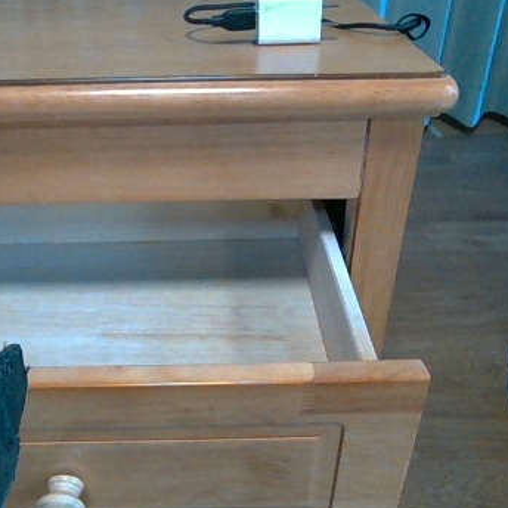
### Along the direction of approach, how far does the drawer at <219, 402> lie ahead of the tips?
12.6 cm along the approach axis.

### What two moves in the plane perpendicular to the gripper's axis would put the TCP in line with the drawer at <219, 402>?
You'd move 0.4 cm left and 14.3 cm down.

